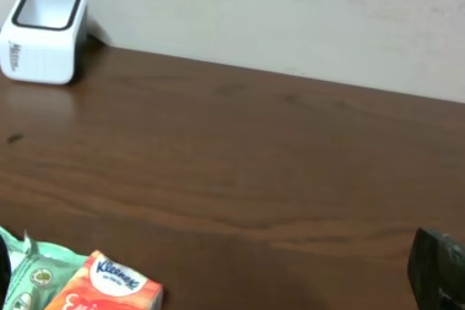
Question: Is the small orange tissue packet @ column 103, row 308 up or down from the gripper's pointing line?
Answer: In the gripper's own frame, pointing straight at the small orange tissue packet @ column 103, row 308 requires the gripper to move down.

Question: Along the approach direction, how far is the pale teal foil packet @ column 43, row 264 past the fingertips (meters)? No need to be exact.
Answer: The approach-axis offset between the TCP and the pale teal foil packet @ column 43, row 264 is 0.11 metres.

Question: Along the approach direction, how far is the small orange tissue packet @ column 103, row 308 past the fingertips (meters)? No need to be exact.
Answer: The approach-axis offset between the TCP and the small orange tissue packet @ column 103, row 308 is 0.08 metres.

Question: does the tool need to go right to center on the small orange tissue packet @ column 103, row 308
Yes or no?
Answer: no

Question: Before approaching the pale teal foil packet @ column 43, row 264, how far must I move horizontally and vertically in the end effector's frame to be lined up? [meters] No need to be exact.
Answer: The in-plane displacement from the gripper axis to the pale teal foil packet @ column 43, row 264 amounts to 0.10 metres left and 0.11 metres down.

